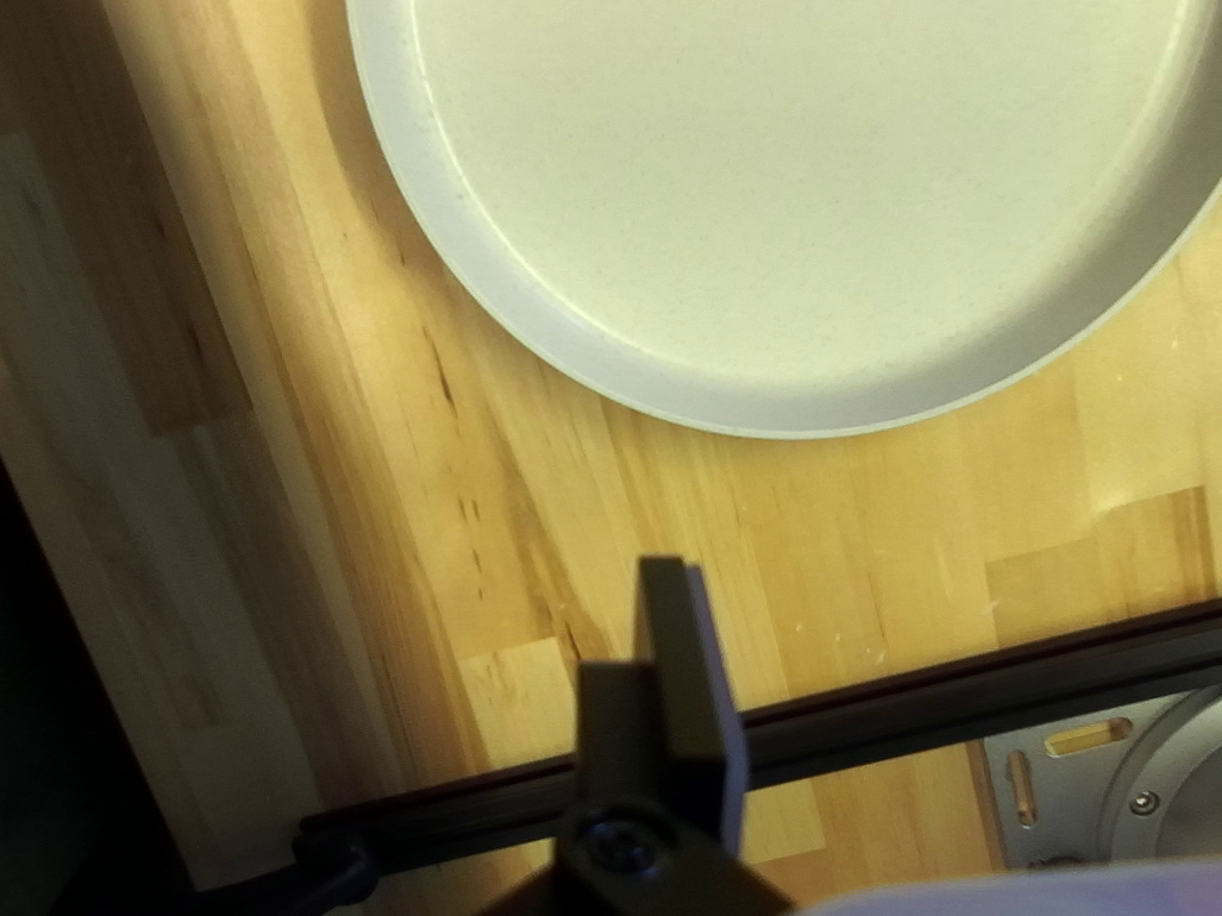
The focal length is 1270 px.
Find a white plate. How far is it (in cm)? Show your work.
Pixel: (825, 155)
Edge pixels: (401, 189), (1217, 189)
Size in pixels = 1217 - 401 = 816 px
True size ≈ 22.5 cm
Distance from the camera = focal length × true size / size in pixels = 1270 × 22.5 / 816 = 35.0 cm
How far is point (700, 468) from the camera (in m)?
0.398
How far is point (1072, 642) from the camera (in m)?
0.412
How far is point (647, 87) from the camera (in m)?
0.355
